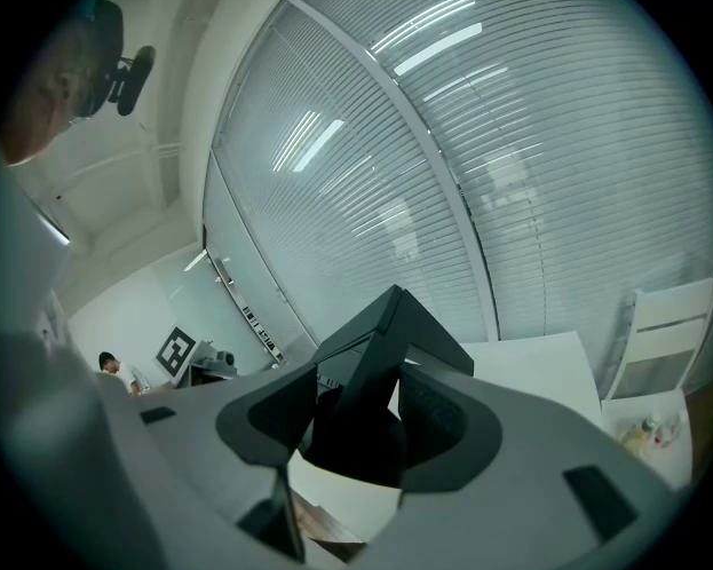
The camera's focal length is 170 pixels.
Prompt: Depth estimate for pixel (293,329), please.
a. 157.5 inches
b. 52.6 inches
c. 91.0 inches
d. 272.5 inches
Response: b. 52.6 inches

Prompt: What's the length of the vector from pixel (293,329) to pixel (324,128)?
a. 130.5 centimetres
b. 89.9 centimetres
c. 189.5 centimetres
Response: a. 130.5 centimetres

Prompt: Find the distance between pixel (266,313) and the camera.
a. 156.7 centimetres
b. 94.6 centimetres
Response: a. 156.7 centimetres

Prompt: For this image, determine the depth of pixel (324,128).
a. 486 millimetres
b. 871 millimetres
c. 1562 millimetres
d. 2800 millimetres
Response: a. 486 millimetres

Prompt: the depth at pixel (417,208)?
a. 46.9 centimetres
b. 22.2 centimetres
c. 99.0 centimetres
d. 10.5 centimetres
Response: a. 46.9 centimetres

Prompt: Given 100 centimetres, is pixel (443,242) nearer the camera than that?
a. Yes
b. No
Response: a. Yes

